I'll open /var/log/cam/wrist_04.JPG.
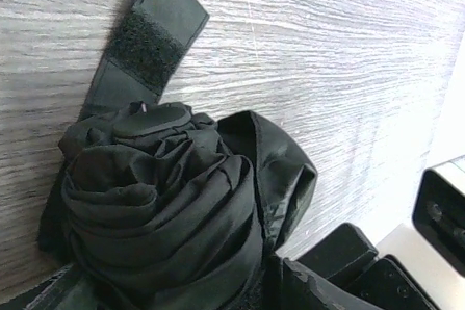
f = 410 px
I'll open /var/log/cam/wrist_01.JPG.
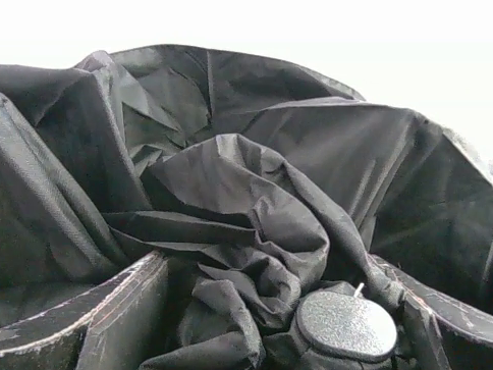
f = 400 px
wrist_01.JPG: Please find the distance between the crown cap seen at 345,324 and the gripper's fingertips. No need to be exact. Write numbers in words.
Five centimetres
